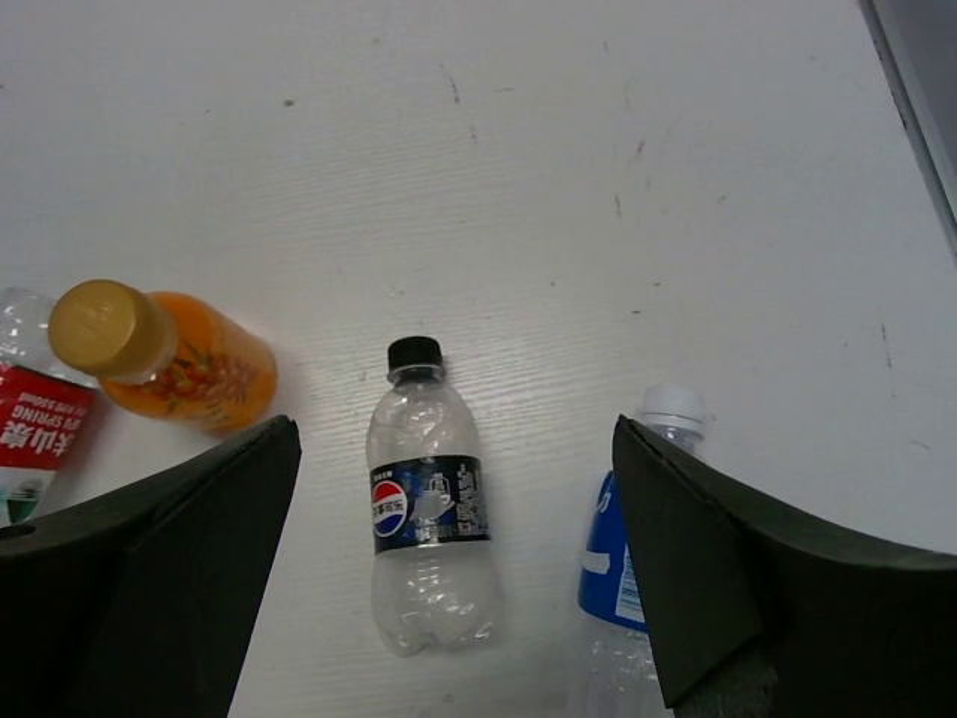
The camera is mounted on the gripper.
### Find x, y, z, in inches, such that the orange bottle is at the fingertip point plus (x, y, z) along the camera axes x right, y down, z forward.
(-5.2, -0.8, 4.3)

